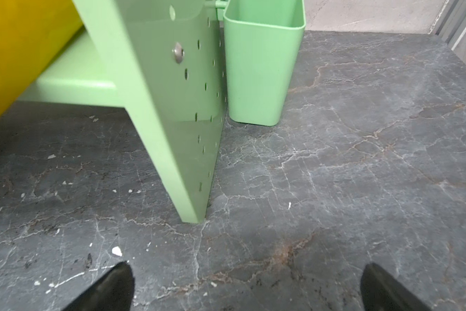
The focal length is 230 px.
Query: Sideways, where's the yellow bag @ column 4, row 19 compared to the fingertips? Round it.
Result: Left 8 centimeters.
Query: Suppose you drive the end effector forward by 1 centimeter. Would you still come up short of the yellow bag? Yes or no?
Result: Yes.
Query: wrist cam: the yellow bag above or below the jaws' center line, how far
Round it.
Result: Up 9 centimeters.
